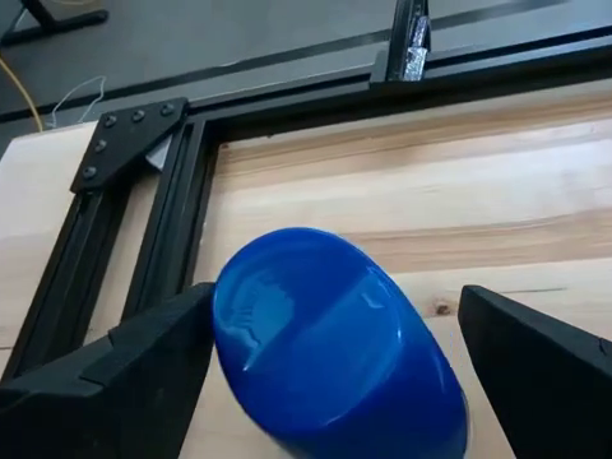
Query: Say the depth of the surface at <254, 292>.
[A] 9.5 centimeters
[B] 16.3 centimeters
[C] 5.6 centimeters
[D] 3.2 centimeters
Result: [A] 9.5 centimeters
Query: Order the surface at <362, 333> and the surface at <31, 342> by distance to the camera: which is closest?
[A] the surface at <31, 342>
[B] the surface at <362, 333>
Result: [B] the surface at <362, 333>
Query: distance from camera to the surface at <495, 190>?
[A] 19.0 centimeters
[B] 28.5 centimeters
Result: [A] 19.0 centimeters
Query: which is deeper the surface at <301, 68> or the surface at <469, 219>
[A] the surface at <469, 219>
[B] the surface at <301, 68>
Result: [B] the surface at <301, 68>
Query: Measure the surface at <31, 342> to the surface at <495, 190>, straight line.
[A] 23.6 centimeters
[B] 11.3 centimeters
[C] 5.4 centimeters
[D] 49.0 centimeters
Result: [A] 23.6 centimeters
